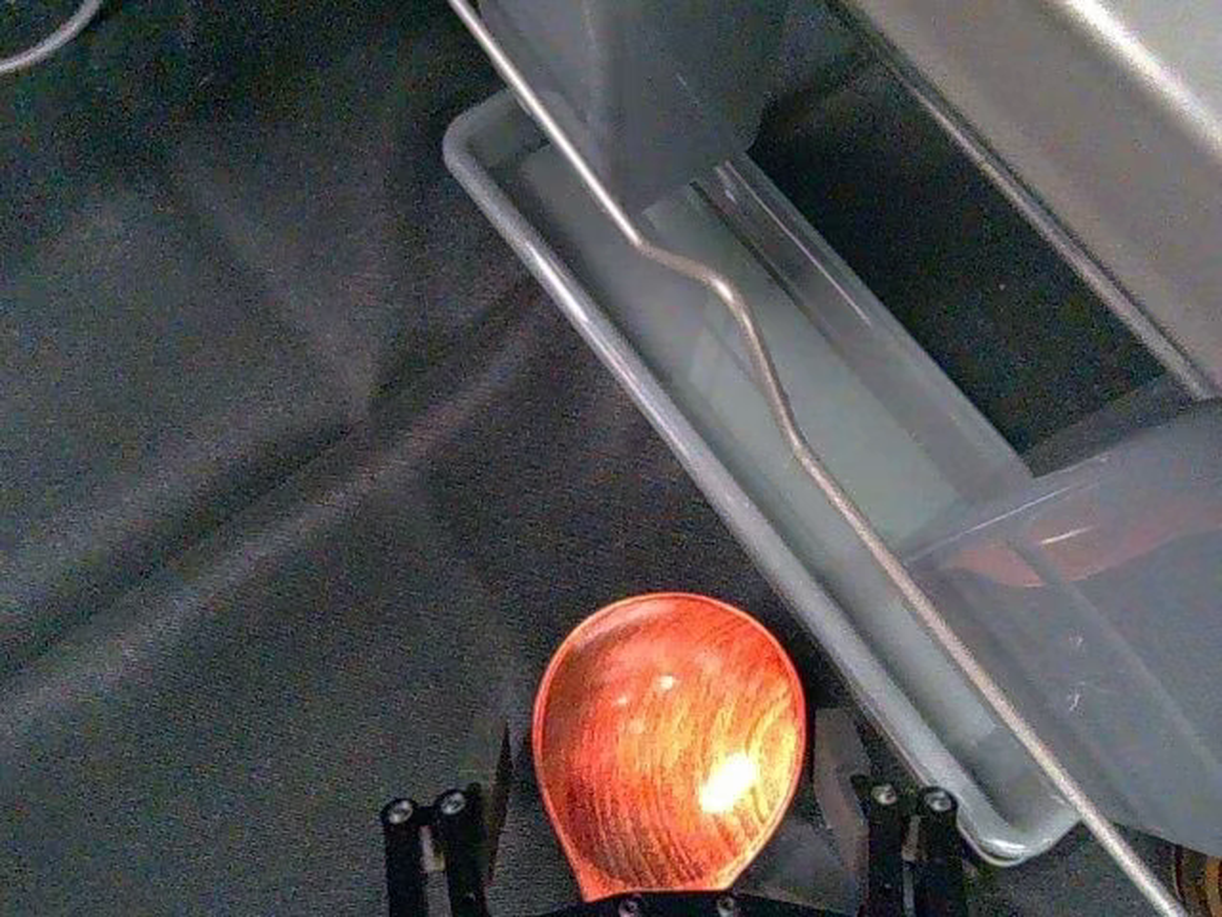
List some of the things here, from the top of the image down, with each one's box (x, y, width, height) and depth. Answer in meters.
1. gray plastic container: [479, 0, 310, 210]; 0.140 m
2. gray plastic tray: [445, 94, 630, 770]; 0.203 m
3. gray plastic container: [909, 401, 313, 455]; 0.096 m

